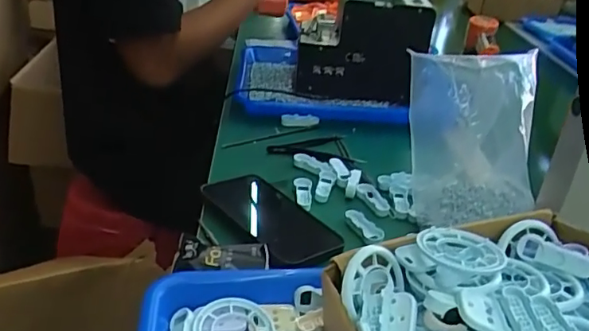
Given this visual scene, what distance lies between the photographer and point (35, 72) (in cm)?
115.8

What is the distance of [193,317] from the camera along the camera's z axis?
0.392 meters

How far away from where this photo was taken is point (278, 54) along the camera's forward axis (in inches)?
33.28

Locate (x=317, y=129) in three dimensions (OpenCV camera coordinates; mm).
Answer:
(30, -46, 693)

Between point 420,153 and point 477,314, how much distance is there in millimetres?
232

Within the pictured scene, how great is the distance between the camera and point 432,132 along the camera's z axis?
50.9 cm

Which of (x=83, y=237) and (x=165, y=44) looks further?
(x=83, y=237)

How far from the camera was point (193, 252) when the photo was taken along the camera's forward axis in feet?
1.427

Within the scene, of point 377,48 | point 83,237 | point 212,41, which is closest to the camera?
point 377,48

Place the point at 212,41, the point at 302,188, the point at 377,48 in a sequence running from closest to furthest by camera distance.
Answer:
the point at 302,188 < the point at 377,48 < the point at 212,41

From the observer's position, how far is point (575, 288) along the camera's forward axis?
35.7 cm

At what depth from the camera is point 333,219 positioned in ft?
1.779

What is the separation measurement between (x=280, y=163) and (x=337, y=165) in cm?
7.1

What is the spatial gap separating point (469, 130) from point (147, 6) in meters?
0.496

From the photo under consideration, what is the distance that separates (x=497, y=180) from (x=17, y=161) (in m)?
1.066

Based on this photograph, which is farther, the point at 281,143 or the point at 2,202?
the point at 2,202

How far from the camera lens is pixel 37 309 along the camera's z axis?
0.718 meters

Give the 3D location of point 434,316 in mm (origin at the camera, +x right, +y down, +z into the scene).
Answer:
(83, 89, 326)

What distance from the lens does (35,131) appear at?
3.920ft

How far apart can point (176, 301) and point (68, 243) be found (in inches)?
27.24

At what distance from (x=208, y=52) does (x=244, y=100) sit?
0.151 metres

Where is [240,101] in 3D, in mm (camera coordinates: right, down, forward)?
(-69, -82, 704)

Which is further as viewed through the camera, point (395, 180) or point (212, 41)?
point (212, 41)
